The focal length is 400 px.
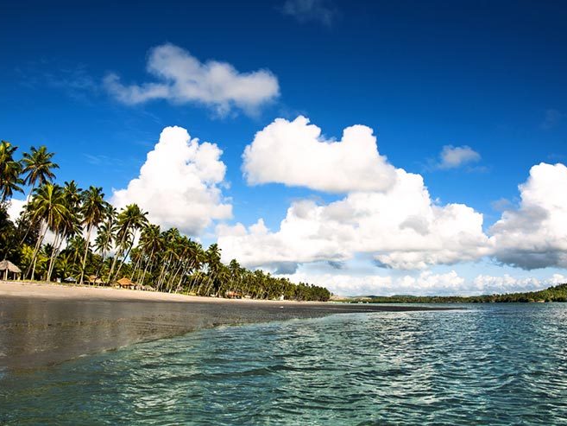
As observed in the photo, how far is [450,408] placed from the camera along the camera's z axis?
10231mm

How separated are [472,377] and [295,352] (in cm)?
717

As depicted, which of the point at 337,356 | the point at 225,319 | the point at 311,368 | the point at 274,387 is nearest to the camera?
the point at 274,387

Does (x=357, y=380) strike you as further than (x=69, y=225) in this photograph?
No

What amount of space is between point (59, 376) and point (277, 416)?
6.01 m

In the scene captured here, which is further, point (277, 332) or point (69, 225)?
point (69, 225)

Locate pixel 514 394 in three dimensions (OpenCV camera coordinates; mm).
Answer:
(6834, 5370, 12027)

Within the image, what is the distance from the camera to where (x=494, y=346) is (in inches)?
959

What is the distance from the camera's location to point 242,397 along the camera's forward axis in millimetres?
10086

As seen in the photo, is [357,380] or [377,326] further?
[377,326]

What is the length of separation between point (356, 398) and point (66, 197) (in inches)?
3172

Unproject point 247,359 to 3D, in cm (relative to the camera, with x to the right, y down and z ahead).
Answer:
(-141, 568, 1539)

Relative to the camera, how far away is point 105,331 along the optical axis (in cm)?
1991

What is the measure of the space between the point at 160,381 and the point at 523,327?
40846 millimetres

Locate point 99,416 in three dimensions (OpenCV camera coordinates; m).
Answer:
(-3.60, 3.99, 7.69)

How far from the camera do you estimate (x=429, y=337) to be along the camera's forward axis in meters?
28.7

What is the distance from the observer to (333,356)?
1773 centimetres

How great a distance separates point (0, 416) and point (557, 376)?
1762 cm

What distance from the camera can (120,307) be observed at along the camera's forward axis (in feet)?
136

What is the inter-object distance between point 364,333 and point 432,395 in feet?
60.4

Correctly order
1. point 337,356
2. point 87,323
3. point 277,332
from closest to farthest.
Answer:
point 337,356, point 87,323, point 277,332

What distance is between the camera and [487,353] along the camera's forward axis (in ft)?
68.3

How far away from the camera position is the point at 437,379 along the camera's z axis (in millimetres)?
13757
